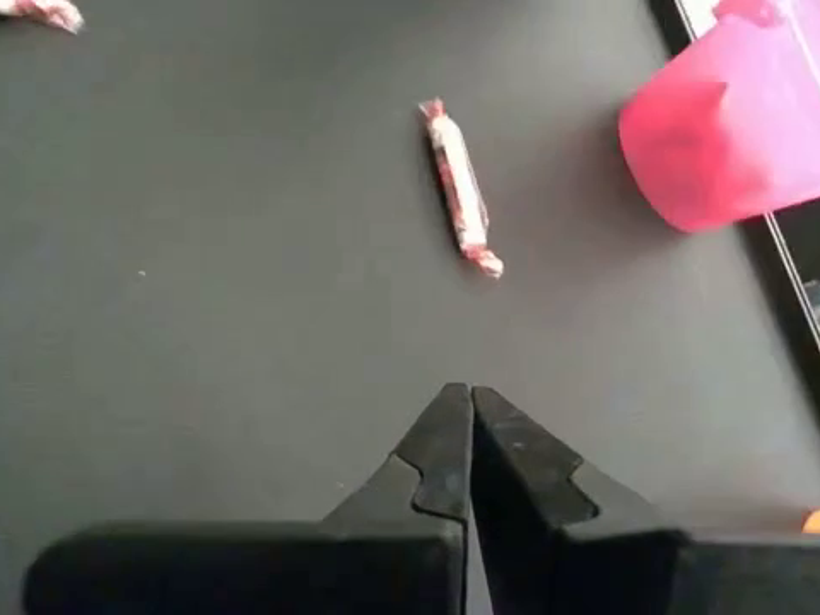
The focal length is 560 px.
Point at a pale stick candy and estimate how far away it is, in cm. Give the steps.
Pixel: (446, 137)
Opposite edges: (432, 100), (487, 274)
Size in pixels = sqrt((487 - 432)**2 + (274 - 100)**2) = 182 px
Actual size ~ 8.9 cm
Depth = focal length * actual size / size in pixels = 560 * 8.9 / 182 = 27.4 cm
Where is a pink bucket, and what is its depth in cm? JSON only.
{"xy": [757, 134], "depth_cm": 31.0}
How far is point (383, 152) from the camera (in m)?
0.245
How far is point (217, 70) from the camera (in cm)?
20.7
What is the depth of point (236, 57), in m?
0.213
